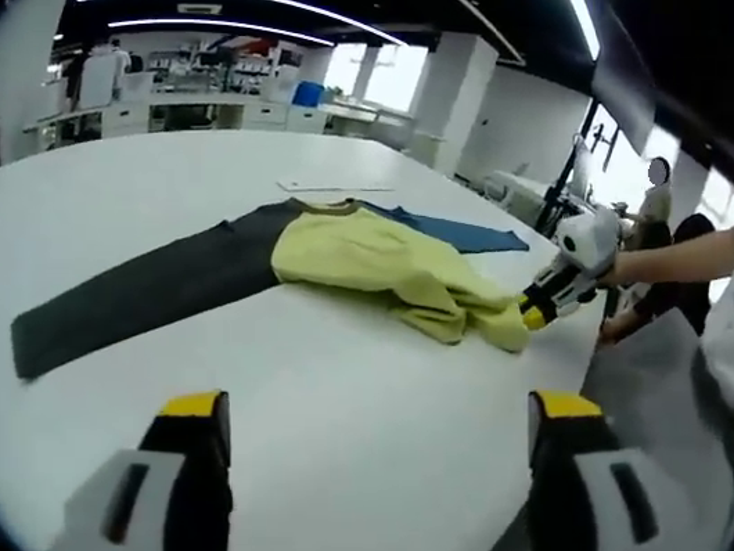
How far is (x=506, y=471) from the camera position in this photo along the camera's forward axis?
187 millimetres

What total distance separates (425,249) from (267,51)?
768.9cm

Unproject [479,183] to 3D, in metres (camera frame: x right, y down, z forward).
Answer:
(2.086, -1.708, 4.946)

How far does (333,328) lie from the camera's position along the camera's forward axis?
28.0cm

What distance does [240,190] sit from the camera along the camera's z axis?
0.480m

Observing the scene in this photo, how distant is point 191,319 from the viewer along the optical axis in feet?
0.767

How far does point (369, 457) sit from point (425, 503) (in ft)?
0.182

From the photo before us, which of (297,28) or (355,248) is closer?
(355,248)

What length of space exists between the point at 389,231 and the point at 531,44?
4831 millimetres

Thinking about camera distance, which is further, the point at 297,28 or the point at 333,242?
the point at 297,28

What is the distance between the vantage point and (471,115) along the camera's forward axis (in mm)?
4038

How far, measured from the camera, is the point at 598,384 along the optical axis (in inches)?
12.01

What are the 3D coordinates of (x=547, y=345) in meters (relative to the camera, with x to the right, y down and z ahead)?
(0.256, 0.101, 0.350)

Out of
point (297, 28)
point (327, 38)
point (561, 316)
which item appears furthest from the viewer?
point (327, 38)

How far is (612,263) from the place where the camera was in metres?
0.276

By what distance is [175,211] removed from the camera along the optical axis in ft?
1.204

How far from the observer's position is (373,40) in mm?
5138

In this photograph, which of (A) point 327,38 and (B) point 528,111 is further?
(A) point 327,38

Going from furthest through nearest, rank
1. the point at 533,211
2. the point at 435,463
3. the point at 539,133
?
the point at 539,133 → the point at 533,211 → the point at 435,463

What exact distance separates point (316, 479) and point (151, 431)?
13.0cm

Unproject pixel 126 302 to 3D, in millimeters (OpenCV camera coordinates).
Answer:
(-237, 27, 214)

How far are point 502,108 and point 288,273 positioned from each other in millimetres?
5573

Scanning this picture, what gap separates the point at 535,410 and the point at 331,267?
261 mm
